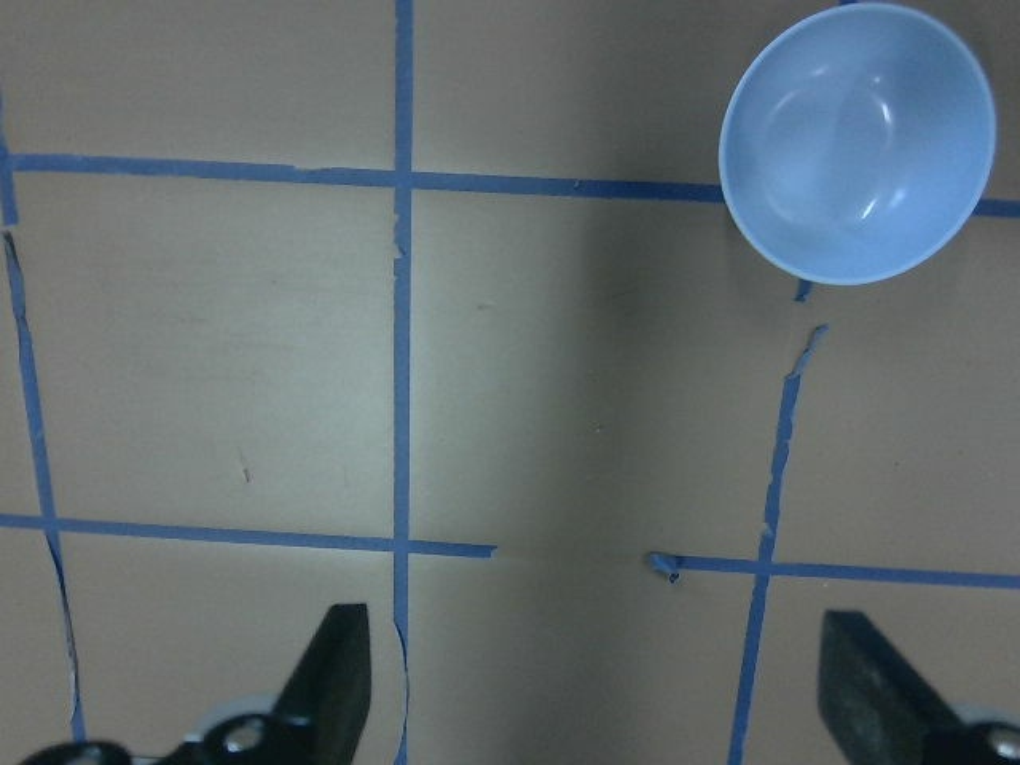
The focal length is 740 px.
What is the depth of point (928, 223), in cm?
39.1
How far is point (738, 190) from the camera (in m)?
0.40
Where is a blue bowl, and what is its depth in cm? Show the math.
Pixel: (858, 139)
Endpoints: (764, 50), (951, 237)
Span in the image = sqrt((951 - 764)**2 + (237 - 50)**2) = 264 px
Actual span ~ 13.6 cm
Depth = focal length * actual span / span in the image = 740 * 13.6 / 264 = 38.1 cm
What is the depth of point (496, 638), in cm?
51.8
